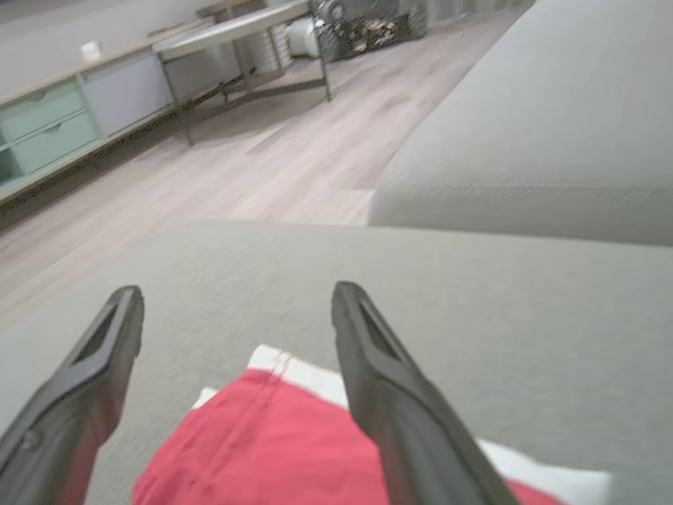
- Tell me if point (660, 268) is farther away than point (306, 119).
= No
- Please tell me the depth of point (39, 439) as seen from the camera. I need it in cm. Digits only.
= 6.1
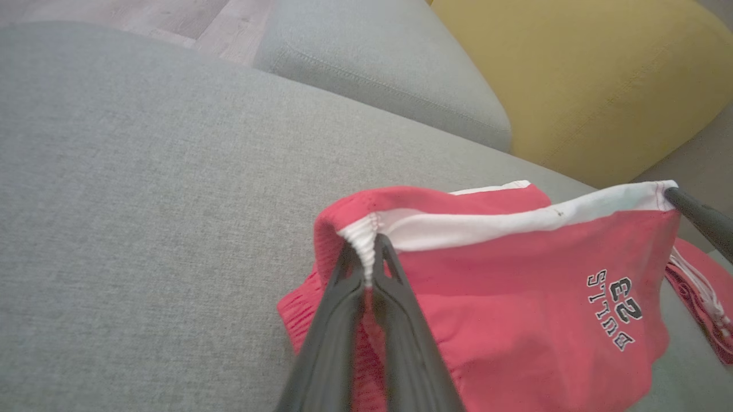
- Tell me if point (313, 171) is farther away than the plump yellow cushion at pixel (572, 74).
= No
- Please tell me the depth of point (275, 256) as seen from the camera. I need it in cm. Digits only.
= 16.8
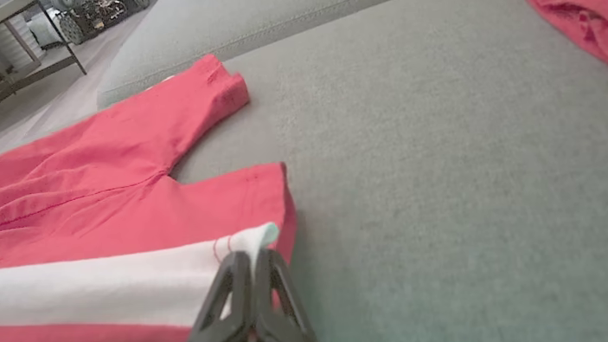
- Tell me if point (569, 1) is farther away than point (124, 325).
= Yes
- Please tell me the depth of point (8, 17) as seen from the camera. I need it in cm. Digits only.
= 196.7
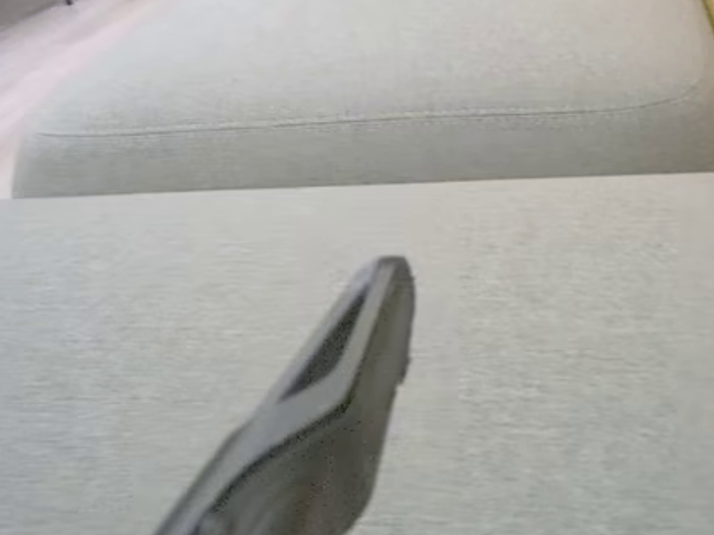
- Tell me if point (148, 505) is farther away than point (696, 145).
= No
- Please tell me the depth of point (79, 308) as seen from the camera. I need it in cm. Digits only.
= 37.1
